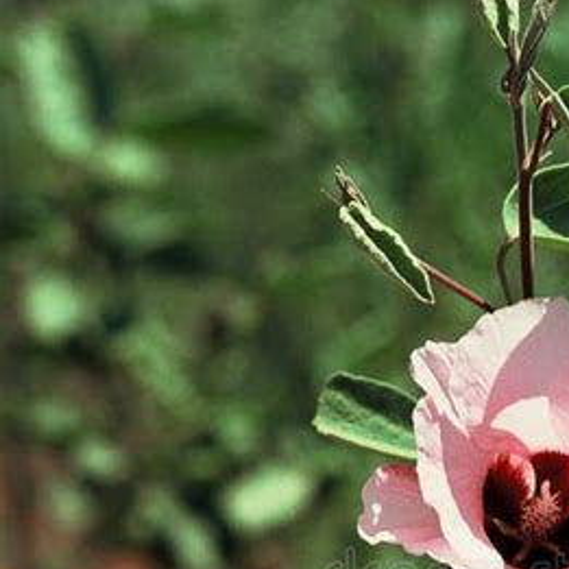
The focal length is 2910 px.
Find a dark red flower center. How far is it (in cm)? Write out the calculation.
Location: (539, 511)
Opposite edges: (513, 454), (563, 567)
Size in the image = sqrt((563 - 513)^2 + (567 - 454)^2) = 124 px
Physical size: about 2.4 cm
Distance from the camera = focal length * physical size / size in the image = 2910 * 2.4 / 124 = 56.3 cm
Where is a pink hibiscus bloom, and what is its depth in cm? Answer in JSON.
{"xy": [561, 482], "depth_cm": 55.4}
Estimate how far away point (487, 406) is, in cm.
53.6
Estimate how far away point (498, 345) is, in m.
0.531
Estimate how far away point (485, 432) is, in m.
0.538
